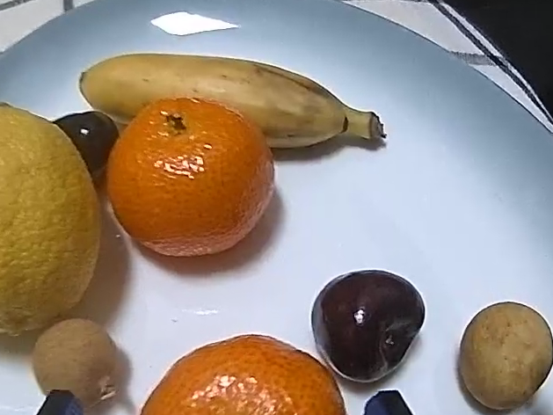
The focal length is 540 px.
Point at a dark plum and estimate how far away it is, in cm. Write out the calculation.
Location: (368, 324)
Edges: (328, 282), (404, 358)
Apparent size = √((404 − 328)² + (358 − 282)²) = 107 px
True size ≈ 2.7 cm
Distance = focal length × true size ÷ apparent size = 540 × 2.7 ÷ 107 = 13.6 cm
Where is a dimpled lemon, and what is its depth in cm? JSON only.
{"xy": [2, 219], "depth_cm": 11.7}
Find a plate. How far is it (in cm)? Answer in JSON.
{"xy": [494, 210], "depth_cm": 16.1}
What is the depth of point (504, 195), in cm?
16.1
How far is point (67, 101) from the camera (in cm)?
20.2
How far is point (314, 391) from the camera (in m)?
0.11
